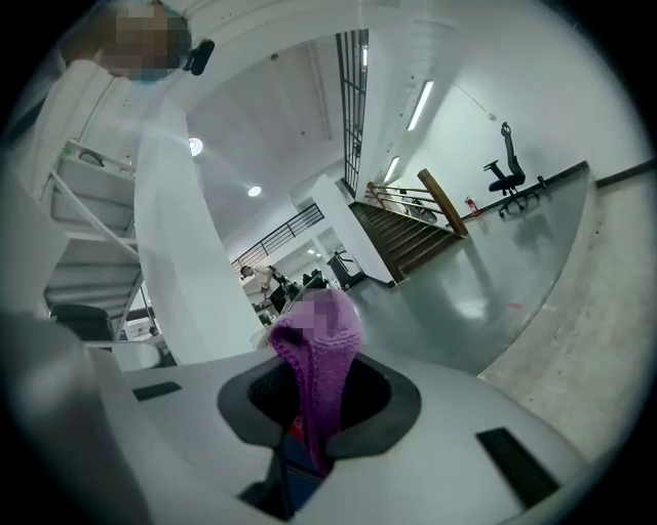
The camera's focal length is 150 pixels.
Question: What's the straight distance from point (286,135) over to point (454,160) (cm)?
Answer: about 476 cm

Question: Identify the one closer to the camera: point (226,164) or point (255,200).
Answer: point (226,164)

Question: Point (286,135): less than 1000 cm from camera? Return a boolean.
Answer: true

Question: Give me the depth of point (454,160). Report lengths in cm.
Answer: about 224 cm

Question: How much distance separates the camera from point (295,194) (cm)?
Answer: about 580 cm

